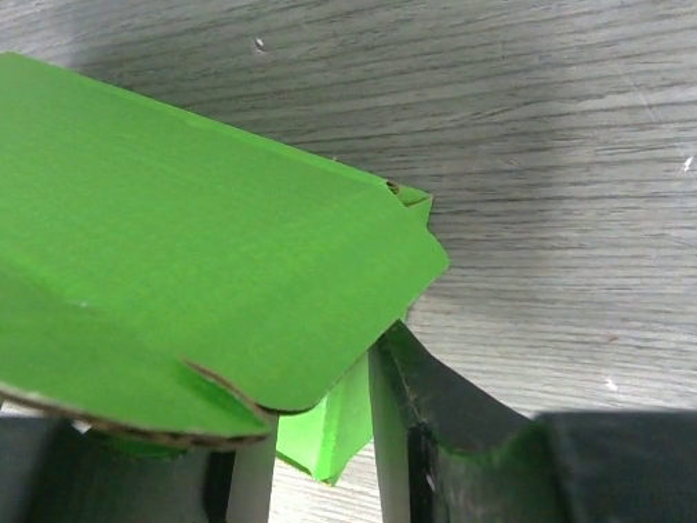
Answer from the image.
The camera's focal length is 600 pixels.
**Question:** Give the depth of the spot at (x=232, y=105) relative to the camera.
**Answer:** around 162 mm

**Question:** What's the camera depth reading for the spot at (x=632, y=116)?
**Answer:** around 121 mm

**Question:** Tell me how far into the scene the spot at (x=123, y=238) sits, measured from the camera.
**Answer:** around 91 mm

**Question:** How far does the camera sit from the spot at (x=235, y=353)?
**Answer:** around 75 mm

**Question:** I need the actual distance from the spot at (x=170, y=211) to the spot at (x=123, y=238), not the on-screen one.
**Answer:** around 13 mm

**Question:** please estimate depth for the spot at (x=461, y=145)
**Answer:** around 139 mm

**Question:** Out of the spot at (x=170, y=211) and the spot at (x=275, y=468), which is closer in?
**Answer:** the spot at (x=170, y=211)

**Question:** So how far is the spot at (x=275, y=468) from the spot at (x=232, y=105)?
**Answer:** around 128 mm

